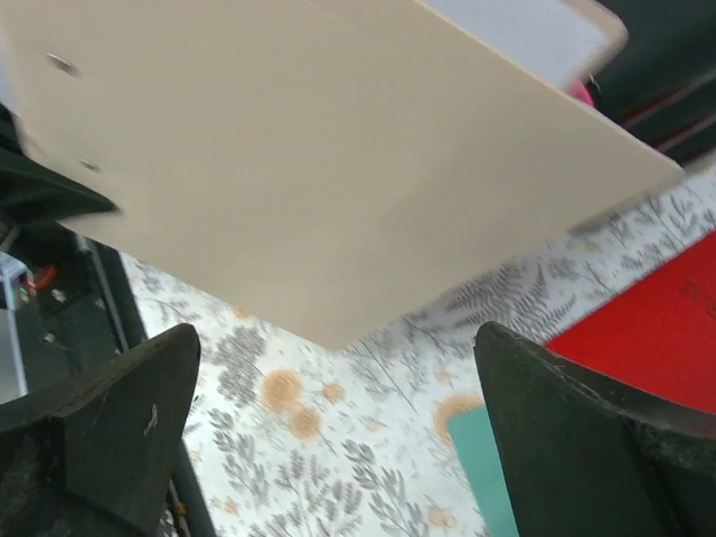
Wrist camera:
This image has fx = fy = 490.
1. Identify whichever of pixel column 603, row 492 and the beige folder @ column 308, row 157 lies farther from the camera.
beige folder @ column 308, row 157
2. Along the viewing direction, how far away is pixel column 686, row 309? Report lengths in inches. Number only.
15.6
3. Estimate how far the beige folder @ column 308, row 157 lies from pixel column 468, row 298 in the physical scene. Report lengths in inches. Number only.
11.3
4. When you look at this photo, can you tell me which of the two, pixel column 562, row 495 or pixel column 468, row 298, is positioned farther away from the camera that took it?
pixel column 468, row 298
